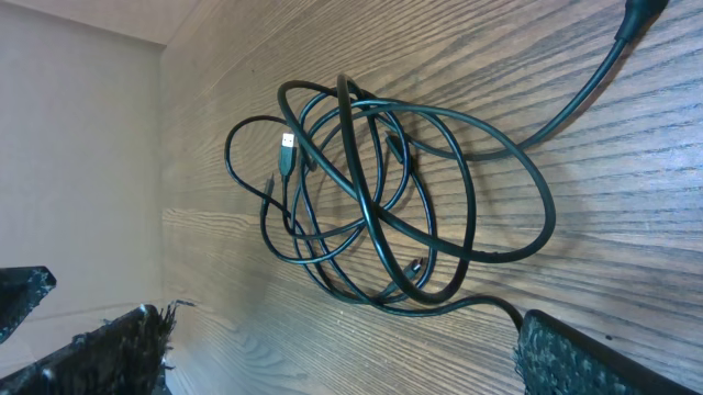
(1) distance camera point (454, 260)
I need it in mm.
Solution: About 229 mm
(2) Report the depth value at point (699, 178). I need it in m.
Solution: About 0.141 m
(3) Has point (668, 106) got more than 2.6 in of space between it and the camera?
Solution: Yes
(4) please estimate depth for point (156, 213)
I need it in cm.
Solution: About 86.7 cm
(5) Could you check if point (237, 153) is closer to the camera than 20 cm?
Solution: No
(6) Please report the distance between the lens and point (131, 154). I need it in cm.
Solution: About 82.7 cm
